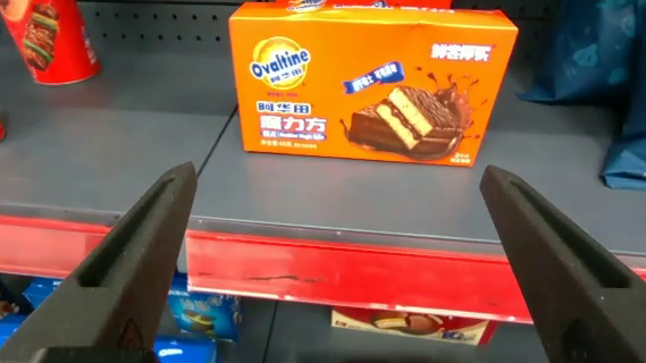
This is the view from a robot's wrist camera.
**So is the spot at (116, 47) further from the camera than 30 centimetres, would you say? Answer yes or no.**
Yes

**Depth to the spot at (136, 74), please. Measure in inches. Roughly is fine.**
16 inches

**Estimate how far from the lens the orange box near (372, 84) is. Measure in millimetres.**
237 millimetres

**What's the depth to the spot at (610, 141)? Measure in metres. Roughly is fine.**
0.31 metres

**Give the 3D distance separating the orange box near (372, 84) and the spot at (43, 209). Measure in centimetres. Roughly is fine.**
22 centimetres

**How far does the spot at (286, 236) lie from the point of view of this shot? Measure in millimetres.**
224 millimetres

